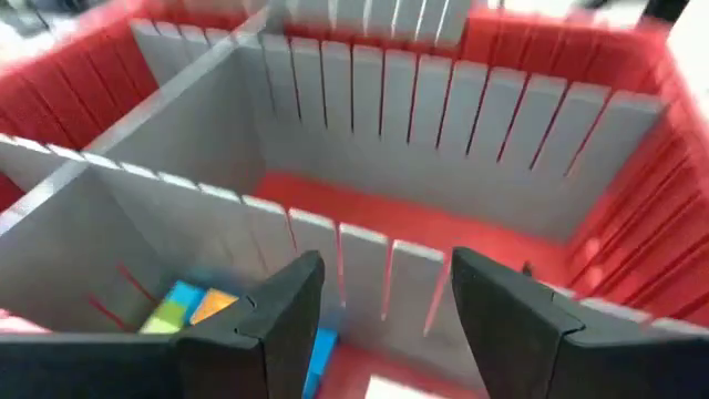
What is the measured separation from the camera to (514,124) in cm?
28.5

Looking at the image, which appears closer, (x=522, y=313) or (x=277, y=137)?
(x=522, y=313)

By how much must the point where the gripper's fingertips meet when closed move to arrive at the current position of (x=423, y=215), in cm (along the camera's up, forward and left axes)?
(0.6, 26.5, -6.0)

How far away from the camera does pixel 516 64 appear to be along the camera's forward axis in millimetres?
308

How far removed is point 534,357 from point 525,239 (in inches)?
12.46

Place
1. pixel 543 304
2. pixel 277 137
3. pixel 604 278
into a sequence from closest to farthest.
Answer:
1. pixel 543 304
2. pixel 604 278
3. pixel 277 137

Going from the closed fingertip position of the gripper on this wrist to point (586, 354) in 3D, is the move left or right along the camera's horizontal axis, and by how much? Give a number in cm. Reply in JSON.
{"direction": "right", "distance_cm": 2.4}

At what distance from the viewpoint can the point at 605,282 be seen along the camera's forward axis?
0.264 m

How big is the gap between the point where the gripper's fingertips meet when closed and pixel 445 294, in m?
0.088

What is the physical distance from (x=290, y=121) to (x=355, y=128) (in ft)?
0.229

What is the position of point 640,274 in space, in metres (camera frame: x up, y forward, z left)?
(-0.047, 0.230, -0.184)

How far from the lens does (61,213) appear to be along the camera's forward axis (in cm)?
20.6

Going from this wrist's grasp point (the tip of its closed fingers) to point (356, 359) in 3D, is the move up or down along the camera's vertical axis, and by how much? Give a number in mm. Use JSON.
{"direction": "down", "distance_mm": 105}

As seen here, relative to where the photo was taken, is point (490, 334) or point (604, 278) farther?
point (604, 278)

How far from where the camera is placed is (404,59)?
0.283 m

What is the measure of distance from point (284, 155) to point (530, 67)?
0.258 metres

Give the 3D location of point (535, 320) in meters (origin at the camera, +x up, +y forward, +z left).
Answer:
(-0.021, 0.064, -0.032)

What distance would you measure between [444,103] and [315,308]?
9.62 inches

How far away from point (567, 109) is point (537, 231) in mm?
130

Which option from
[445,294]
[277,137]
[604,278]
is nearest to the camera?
[445,294]

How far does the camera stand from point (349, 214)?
1.244 ft

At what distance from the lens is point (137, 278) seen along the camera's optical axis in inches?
10.55

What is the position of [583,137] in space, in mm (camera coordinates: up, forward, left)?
(49, 271, -173)

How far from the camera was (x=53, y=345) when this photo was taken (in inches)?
1.34

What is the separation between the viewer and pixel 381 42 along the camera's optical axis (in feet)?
1.117

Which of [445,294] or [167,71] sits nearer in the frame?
[445,294]

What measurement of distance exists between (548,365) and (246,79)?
34.8cm
